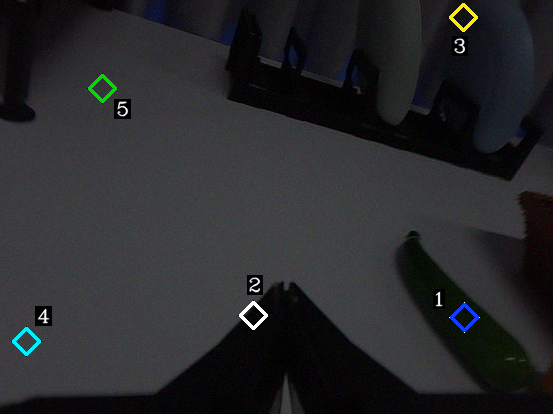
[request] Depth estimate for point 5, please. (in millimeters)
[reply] Roughly 476 millimetres from the viewpoint.
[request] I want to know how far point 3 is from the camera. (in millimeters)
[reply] 646 millimetres from the camera.
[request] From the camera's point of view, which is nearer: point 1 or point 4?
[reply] point 4
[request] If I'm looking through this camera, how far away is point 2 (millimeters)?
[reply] Point 2 sits about 108 millimetres away.
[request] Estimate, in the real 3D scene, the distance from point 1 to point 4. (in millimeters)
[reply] Just about 253 millimetres.
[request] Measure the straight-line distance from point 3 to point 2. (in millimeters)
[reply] Straight line: 655 millimetres.
